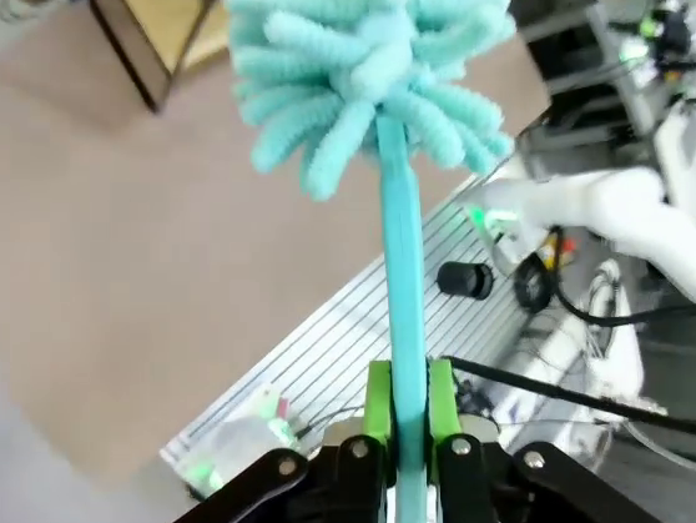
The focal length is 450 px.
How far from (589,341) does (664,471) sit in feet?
5.73

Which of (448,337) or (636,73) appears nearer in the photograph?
(448,337)

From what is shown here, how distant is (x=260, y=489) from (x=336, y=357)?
31.48 inches

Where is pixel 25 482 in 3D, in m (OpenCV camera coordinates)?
(-1.153, 0.779, 1.177)

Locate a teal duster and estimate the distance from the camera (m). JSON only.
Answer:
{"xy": [369, 51], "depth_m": 0.118}

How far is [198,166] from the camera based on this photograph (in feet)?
1.95

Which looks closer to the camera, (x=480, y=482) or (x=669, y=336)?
(x=480, y=482)

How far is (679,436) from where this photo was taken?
2.05 metres

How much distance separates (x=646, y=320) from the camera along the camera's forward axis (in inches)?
26.81

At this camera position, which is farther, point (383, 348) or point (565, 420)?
point (565, 420)

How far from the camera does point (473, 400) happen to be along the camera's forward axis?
981 millimetres

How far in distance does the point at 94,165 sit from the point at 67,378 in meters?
0.29

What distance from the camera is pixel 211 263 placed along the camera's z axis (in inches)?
24.11

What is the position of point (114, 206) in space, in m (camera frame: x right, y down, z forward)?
(-0.308, -0.073, 0.540)

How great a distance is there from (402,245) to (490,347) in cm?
105.5

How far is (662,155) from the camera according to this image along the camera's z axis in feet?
5.19

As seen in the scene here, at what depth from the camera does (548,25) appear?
5.466ft

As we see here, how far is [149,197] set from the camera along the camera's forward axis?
0.56 meters
